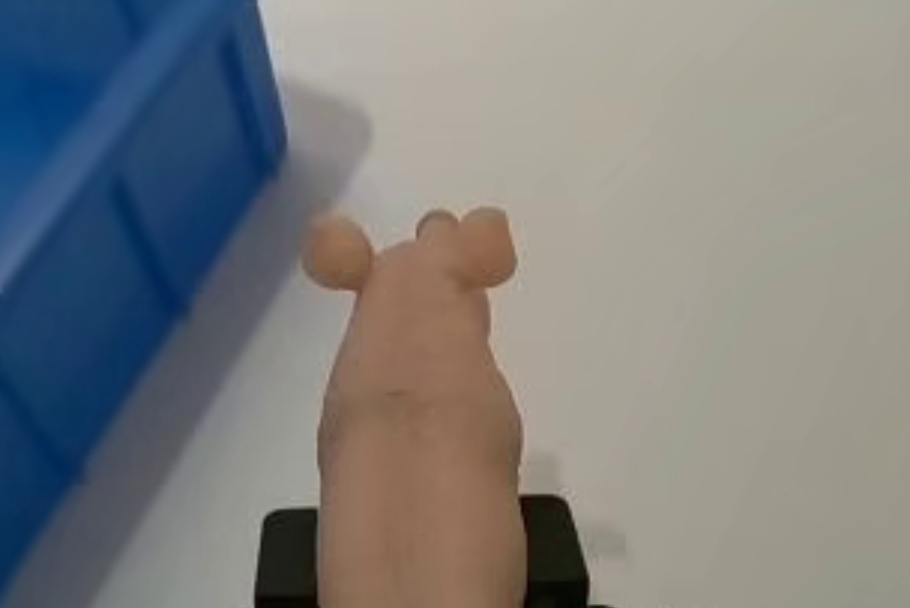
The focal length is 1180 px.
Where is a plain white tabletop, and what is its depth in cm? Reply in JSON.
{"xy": [866, 67], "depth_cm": 31.4}
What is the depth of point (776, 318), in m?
0.27
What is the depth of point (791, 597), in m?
0.23
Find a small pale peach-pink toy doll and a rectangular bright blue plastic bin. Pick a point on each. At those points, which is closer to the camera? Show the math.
Small pale peach-pink toy doll: pixel (414, 396), depth ≈ 16.1 cm
Rectangular bright blue plastic bin: pixel (214, 67), depth ≈ 26.6 cm
Depths: 16.1 < 26.6
Closer to the camera: small pale peach-pink toy doll
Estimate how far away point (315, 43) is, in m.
0.34
